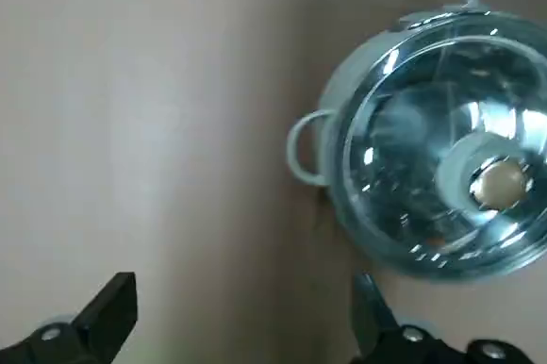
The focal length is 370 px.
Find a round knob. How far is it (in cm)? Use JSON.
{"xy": [499, 184], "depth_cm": 25.4}
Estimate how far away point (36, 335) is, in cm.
9.7
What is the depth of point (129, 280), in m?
0.133
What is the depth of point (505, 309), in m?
0.503
